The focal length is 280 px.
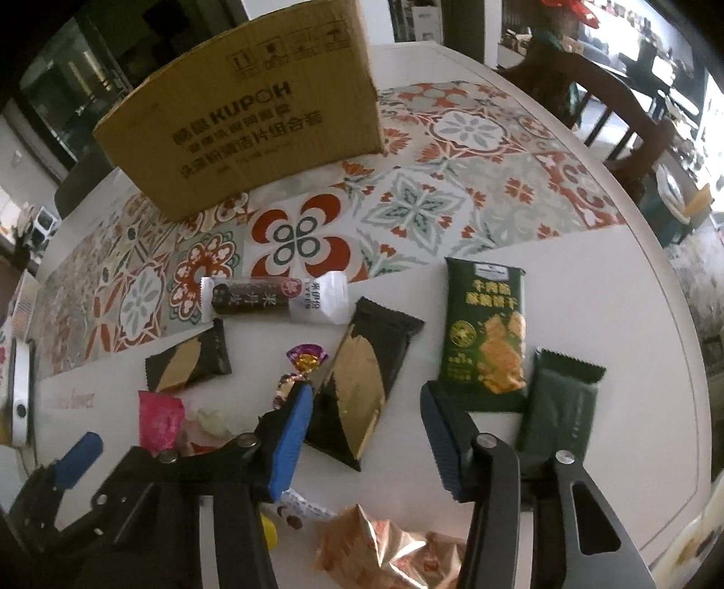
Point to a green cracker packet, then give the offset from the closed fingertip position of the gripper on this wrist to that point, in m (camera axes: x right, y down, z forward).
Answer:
(487, 331), offset (0.062, -0.027, 0.007)

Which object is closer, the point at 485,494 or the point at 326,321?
the point at 485,494

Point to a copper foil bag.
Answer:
(389, 553)

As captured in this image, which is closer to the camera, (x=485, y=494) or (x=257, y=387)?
(x=485, y=494)

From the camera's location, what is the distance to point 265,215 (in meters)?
0.212

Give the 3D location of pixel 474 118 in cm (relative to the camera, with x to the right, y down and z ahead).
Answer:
(11.6, -20.7, 22.9)

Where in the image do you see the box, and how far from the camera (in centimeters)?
[245, 113], 15.3 centimeters

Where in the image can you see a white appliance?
(21,399)

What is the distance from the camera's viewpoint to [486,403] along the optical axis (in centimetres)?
13.0

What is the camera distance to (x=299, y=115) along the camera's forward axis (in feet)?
0.552

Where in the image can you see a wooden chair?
(616, 104)

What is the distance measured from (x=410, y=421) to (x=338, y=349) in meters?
0.054

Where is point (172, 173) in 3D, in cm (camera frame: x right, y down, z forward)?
(-17.0, -12.1, 17.8)

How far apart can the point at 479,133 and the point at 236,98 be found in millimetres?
219

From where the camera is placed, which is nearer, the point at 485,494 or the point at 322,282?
the point at 485,494

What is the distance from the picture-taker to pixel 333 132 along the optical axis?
0.624ft

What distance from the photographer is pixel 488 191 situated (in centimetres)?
18.7

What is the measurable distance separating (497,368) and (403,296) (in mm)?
68

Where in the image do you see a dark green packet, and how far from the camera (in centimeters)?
(557, 408), 11.6 centimeters

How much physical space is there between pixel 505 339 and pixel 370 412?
0.260 feet

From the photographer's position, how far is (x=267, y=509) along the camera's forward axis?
0.400 ft

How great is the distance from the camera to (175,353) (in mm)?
167

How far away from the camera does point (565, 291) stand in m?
0.148
